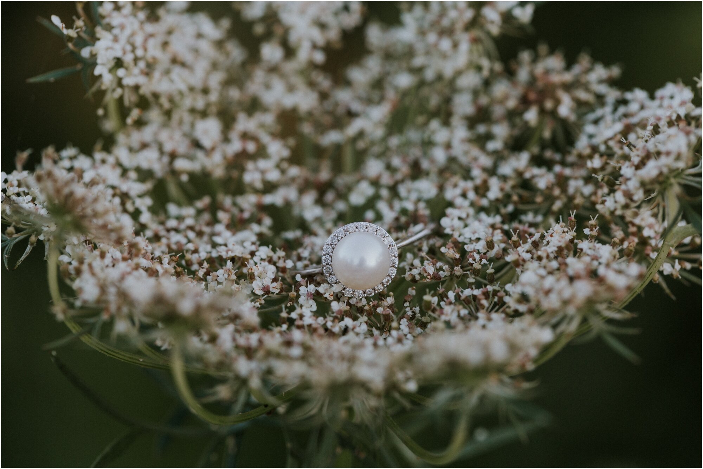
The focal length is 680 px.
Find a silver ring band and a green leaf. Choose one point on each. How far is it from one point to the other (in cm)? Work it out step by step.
Silver ring band: pixel (398, 244), depth: about 8.8 cm
Green leaf: pixel (117, 414), depth: about 8.2 cm
Offset across the image: about 4.0 cm
Depth offset = 8.8 - 8.2 = 0.6 cm
Total distance = sqrt(offset across the image^2 + depth offset^2) = sqrt(4.0^2 + 0.6^2) = 4.0 cm
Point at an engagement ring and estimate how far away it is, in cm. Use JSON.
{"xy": [362, 258], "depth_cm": 8.1}
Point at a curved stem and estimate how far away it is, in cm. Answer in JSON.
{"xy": [93, 340], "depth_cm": 7.2}
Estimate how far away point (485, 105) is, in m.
0.108
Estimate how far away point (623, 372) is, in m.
0.114
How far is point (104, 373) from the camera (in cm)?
11.7
